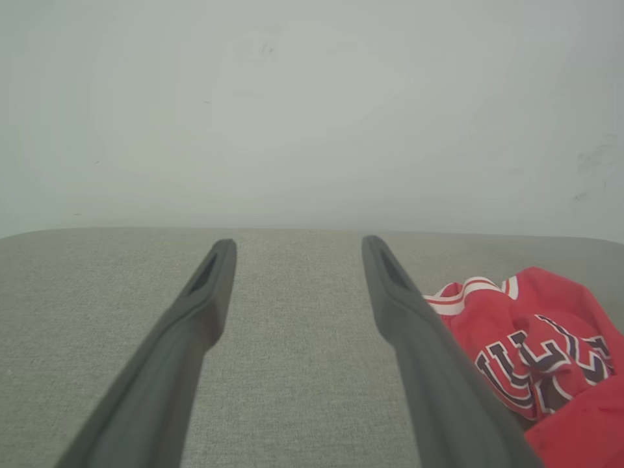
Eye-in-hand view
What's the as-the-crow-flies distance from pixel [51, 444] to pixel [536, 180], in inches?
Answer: Just about 34.7 inches.
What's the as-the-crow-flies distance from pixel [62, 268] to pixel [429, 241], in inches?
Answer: Just about 19.4 inches.
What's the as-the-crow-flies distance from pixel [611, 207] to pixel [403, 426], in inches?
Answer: Just about 34.8 inches.
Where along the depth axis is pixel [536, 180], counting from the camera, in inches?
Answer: 27.6 inches, roughly.
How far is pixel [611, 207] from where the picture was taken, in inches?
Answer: Depth: 29.8 inches.
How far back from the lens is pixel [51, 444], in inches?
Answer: About 8.1 inches.
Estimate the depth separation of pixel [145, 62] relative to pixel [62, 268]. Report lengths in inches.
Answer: By about 5.7 inches.
